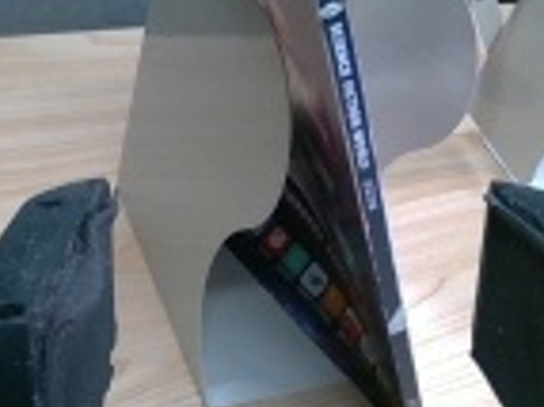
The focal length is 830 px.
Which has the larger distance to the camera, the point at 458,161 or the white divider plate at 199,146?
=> The point at 458,161
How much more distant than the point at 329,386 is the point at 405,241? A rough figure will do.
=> Around 81 millimeters
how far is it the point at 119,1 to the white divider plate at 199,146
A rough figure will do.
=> Around 1501 millimeters
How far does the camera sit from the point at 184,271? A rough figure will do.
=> Around 351 millimeters
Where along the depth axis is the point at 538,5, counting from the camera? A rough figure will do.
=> Around 465 millimeters
